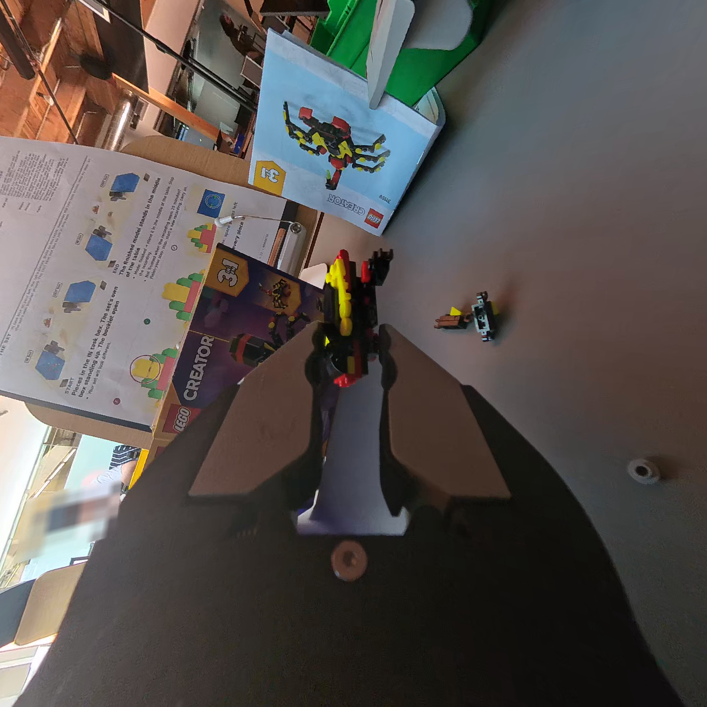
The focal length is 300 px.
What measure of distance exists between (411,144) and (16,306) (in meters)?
0.430

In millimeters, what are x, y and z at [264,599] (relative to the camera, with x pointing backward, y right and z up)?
(-45, -14, -38)

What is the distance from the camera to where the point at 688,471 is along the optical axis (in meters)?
0.096

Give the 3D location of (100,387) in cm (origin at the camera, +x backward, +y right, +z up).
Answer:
(-30.4, -25.9, -3.5)

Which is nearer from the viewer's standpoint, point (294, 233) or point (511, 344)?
point (511, 344)

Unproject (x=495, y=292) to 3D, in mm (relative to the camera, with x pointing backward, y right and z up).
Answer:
(-176, 84, 36)

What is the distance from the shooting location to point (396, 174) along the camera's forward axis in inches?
10.52

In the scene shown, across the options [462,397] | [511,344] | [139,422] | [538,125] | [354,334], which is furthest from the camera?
[139,422]

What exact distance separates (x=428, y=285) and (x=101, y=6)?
2.629 metres

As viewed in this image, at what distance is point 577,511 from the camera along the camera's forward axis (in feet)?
0.199

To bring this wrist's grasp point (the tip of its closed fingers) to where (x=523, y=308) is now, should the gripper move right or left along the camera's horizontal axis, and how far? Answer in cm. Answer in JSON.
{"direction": "right", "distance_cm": 9.1}

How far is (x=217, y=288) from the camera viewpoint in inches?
9.29

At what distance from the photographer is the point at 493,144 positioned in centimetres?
21.2

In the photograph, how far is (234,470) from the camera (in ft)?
0.224

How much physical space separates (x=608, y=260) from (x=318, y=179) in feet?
0.772

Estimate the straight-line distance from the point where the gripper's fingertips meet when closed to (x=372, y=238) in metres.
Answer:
0.205

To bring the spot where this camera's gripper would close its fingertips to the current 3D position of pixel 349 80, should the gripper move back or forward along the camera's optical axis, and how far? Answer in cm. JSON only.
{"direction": "forward", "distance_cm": 6.6}

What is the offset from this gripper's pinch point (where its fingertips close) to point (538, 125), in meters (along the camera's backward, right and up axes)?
(-0.032, 0.115, 0.127)

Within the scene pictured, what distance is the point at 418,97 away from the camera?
323mm

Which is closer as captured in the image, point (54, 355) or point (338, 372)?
point (338, 372)

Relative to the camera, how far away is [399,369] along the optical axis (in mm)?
100

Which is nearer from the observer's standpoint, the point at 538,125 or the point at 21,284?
the point at 538,125

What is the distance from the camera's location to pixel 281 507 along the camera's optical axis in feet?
0.219

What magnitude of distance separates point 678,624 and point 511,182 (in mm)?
216

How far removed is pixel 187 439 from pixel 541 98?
27.0cm

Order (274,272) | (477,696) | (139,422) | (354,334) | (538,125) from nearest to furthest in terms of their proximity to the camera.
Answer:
(477,696) → (354,334) → (538,125) → (274,272) → (139,422)

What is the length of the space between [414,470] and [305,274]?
0.439 metres
